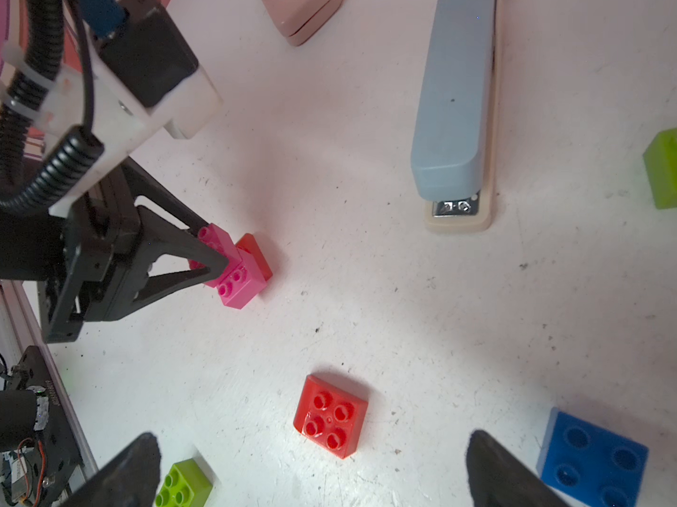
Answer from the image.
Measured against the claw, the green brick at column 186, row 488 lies left.
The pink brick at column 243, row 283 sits 172mm from the gripper's fingertips.
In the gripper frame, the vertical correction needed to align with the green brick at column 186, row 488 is 164mm down.
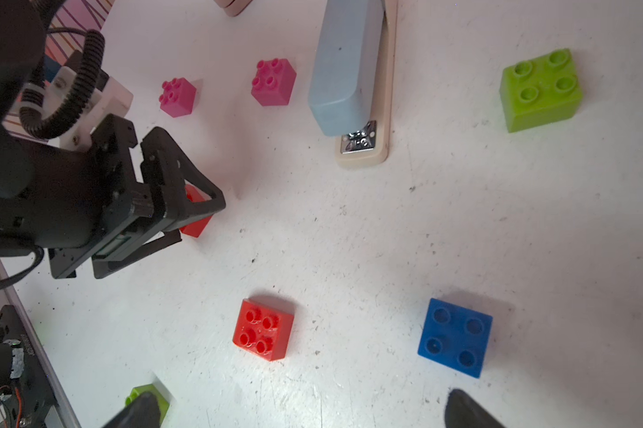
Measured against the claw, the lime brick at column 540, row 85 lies right.
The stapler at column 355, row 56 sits 180mm from the gripper's fingertips.
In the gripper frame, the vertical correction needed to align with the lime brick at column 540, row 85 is 85mm up.
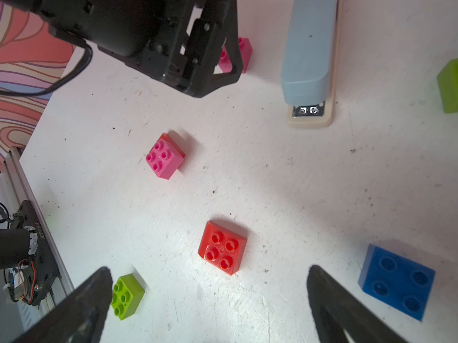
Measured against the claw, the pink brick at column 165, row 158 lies left.
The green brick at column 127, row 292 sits 202mm from the gripper's fingertips.
